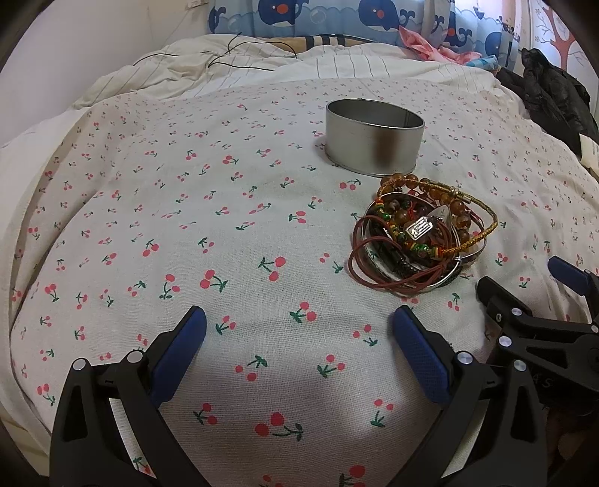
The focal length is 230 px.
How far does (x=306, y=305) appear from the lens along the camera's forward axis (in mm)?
111

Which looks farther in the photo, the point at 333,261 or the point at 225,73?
the point at 225,73

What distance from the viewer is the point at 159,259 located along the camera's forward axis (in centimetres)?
13.8

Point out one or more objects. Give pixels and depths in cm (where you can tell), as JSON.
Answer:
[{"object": "striped white duvet", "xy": [299, 67], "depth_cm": 53.8}, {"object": "open silver tin", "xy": [374, 140], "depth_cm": 17.1}, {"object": "black cable", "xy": [245, 66]}, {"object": "cherry-print bedspread", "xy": [224, 232], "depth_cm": 15.0}]

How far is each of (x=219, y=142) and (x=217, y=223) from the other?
0.486 feet

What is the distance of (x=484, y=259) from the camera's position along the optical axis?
0.126m

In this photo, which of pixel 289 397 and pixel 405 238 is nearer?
pixel 289 397

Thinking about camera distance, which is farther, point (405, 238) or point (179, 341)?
point (405, 238)

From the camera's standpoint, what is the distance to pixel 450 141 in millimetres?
232

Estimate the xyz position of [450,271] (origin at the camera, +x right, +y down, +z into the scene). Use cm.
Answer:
(9.0, 1.6, 11.4)

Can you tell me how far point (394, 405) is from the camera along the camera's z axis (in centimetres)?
7.4

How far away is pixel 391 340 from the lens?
0.322 feet

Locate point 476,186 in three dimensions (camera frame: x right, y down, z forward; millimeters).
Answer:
(190, -62, 186)

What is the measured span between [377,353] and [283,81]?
2.053 ft

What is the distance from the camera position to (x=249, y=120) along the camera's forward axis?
0.297m

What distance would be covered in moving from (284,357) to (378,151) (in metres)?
0.171

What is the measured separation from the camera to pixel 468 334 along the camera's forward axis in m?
0.094

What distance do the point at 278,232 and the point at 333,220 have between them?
41 millimetres
